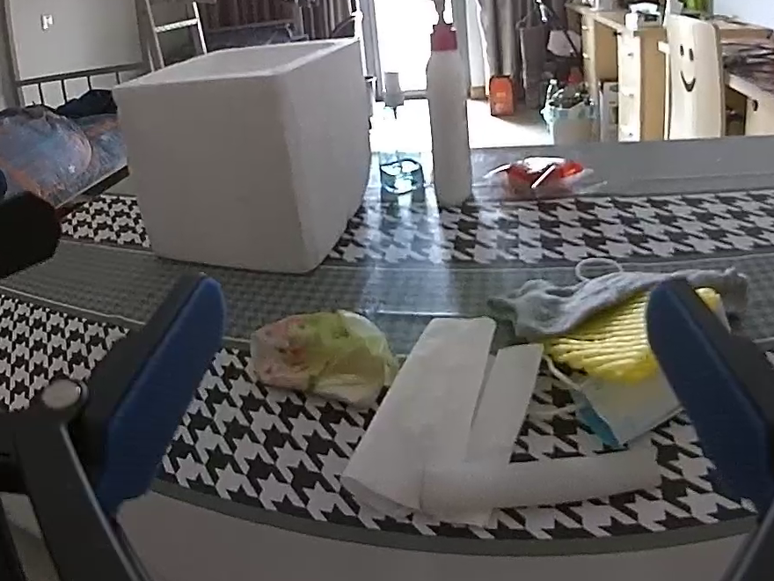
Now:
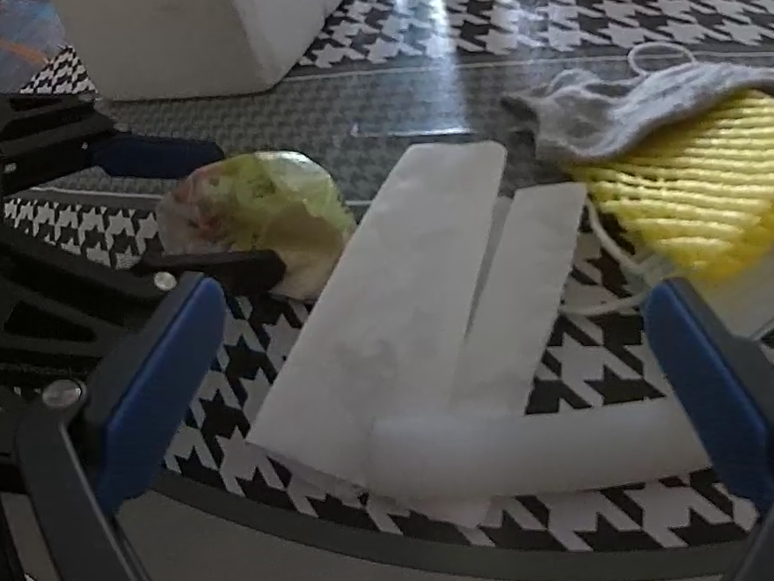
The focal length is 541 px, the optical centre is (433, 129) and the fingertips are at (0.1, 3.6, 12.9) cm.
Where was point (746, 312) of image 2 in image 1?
[645, 414]
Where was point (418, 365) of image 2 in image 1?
[446, 439]
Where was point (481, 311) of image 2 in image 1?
[480, 414]
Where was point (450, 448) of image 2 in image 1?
[470, 478]
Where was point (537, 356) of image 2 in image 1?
[514, 439]
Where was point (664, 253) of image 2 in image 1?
[598, 375]
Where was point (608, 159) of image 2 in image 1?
[562, 333]
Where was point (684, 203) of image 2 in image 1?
[611, 348]
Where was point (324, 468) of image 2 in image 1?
[392, 496]
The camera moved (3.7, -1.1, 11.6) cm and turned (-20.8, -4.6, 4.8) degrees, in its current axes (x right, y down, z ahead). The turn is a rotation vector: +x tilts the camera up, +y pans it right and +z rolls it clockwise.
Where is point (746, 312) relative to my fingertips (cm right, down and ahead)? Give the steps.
Match in image 1: (645, 414)
Lens distortion: too large to triangulate
Depth by eye ~ 12.5 cm
Right of the camera ~ 8.6 cm
Down from the camera ~ 5.0 cm
Offset = (right, down, depth) - fingertips = (8.6, 5.0, 12.5) - (0.1, 3.6, 12.9) = (8.5, 1.4, -0.4) cm
Between the fingers? no
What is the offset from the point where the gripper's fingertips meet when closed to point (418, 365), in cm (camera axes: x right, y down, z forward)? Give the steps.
Match in image 1: (446, 439)
Lens distortion: too large to triangulate
Depth by eye ~ 13.7 cm
Right of the camera ~ -0.4 cm
Down from the camera ~ 6.4 cm
Offset = (right, down, depth) - fingertips = (-0.4, 6.4, 13.7) - (0.1, 3.6, 12.9) = (-0.5, 2.8, 0.8) cm
Between the fingers? no
